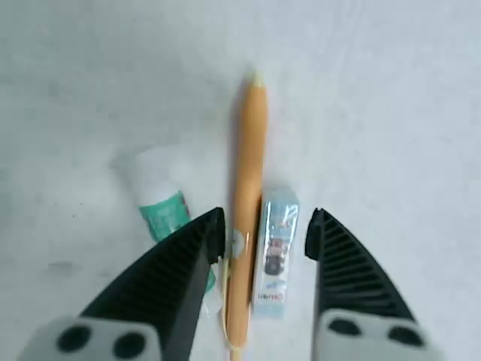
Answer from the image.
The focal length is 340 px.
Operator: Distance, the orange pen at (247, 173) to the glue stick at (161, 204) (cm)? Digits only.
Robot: 4
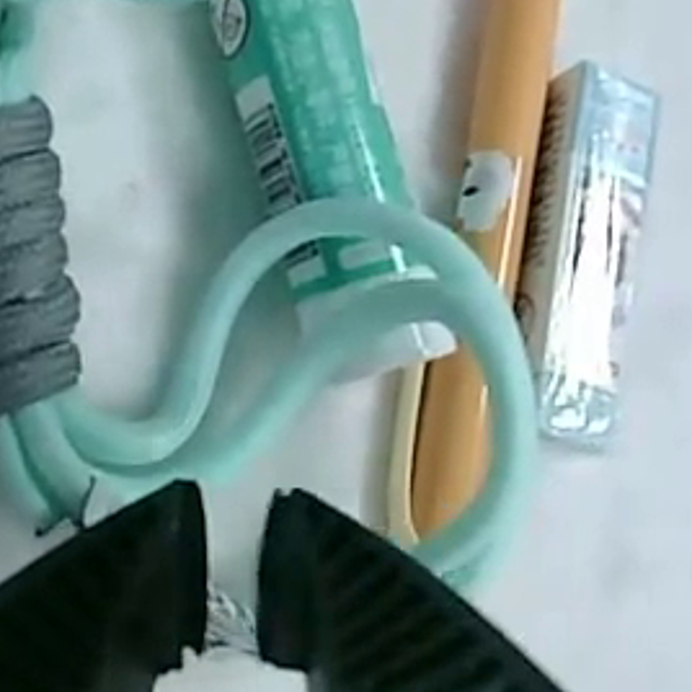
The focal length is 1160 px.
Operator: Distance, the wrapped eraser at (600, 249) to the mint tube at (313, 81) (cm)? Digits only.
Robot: 5
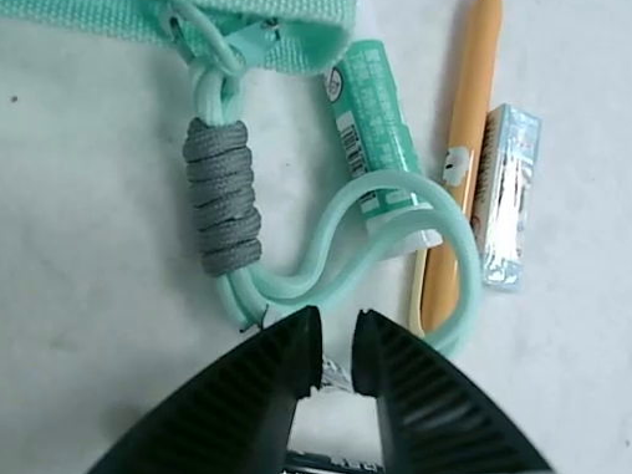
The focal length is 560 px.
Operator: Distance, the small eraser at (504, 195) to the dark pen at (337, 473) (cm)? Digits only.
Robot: 9
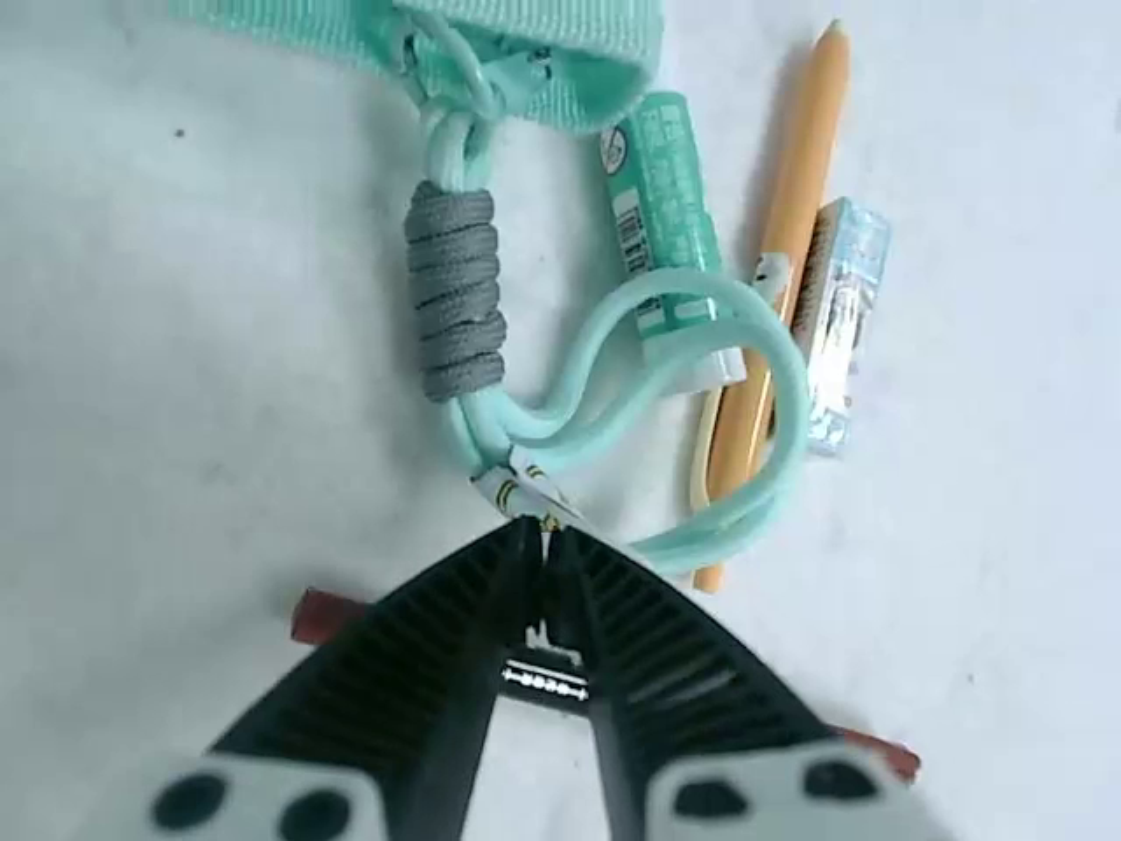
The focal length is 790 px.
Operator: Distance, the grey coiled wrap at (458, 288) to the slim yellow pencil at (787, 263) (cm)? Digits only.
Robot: 8
